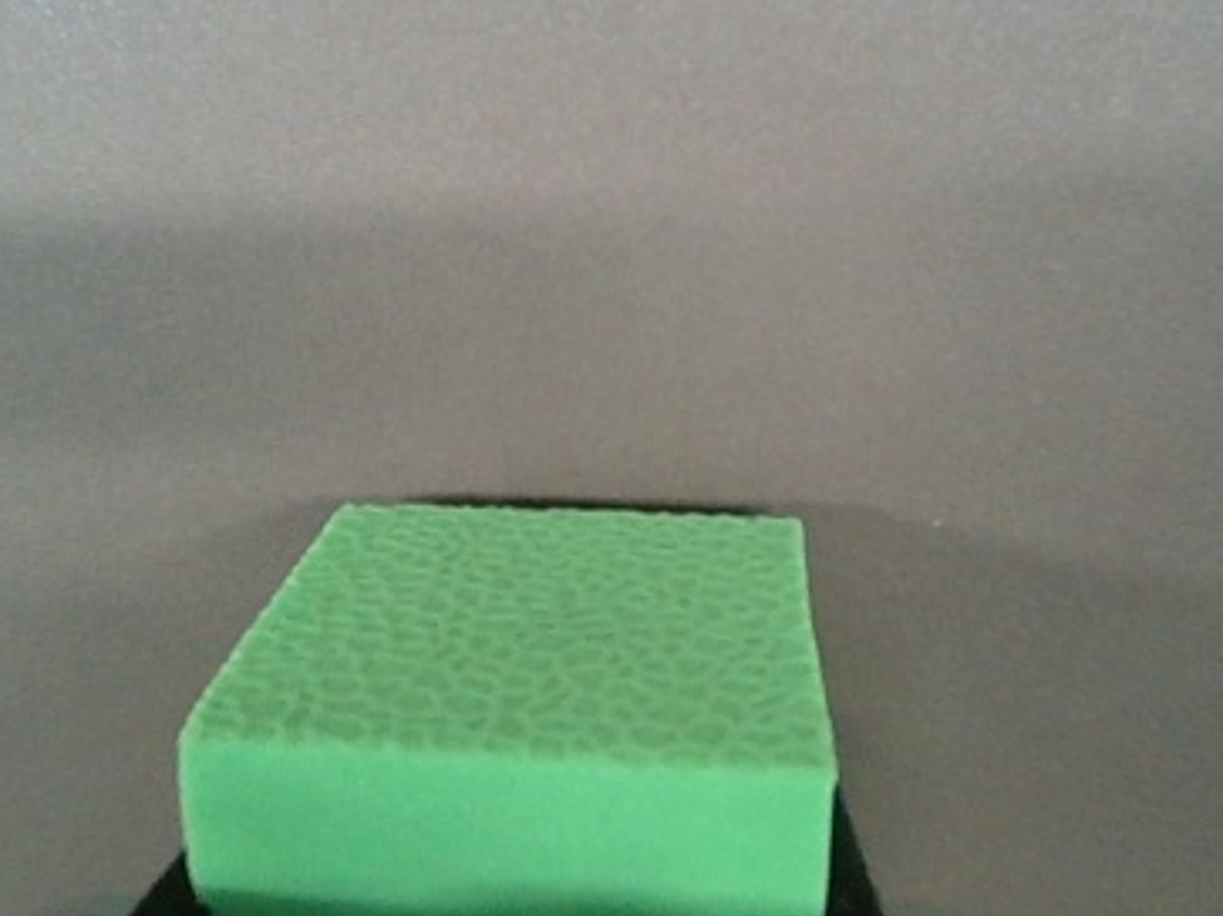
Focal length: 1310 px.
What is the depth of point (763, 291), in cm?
17.1
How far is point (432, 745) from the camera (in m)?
0.111
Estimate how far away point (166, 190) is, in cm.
17.3
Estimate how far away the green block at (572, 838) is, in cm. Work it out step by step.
Physical size ≈ 5.6 cm
Opposite edges: (186, 838), (827, 838)
Apparent size = 827 − 186 = 641 px
Distance = focal length × physical size / apparent size = 1310 × 5.6 / 641 = 11.4 cm
